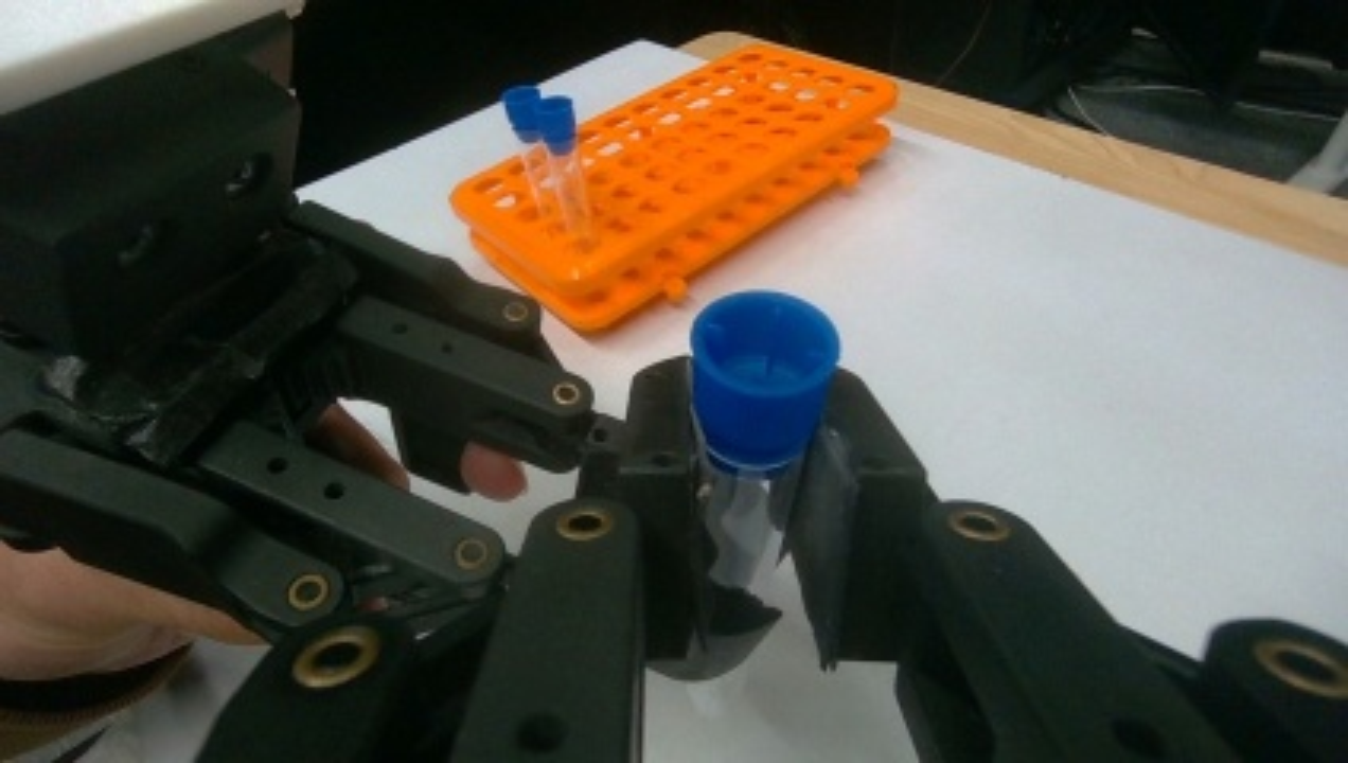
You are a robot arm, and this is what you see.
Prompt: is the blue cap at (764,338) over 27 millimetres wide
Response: no

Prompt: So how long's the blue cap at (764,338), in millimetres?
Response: 21 millimetres

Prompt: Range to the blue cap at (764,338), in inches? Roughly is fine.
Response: 3 inches

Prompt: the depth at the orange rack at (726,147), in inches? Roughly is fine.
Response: 15 inches

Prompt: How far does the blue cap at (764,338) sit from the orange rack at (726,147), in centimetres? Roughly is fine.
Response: 31 centimetres

